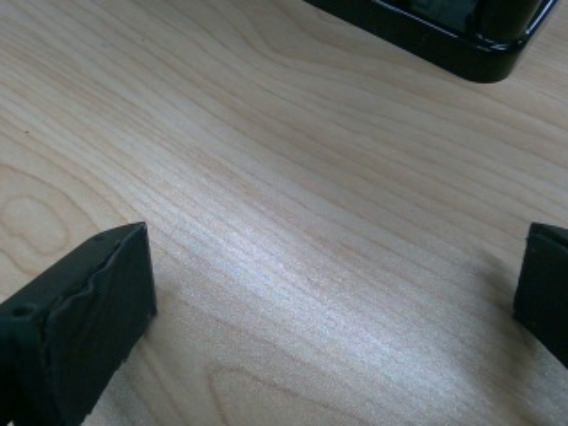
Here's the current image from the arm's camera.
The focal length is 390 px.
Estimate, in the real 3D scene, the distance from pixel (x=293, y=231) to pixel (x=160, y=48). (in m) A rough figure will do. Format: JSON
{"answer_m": 0.09}
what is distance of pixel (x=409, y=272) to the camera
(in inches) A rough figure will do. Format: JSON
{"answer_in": 4}
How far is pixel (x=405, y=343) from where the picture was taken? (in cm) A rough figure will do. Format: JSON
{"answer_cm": 9}
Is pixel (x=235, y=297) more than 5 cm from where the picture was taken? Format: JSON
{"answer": true}
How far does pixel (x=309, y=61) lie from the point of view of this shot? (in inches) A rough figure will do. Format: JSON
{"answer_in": 5}
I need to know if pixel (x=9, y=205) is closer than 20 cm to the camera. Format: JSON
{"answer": true}
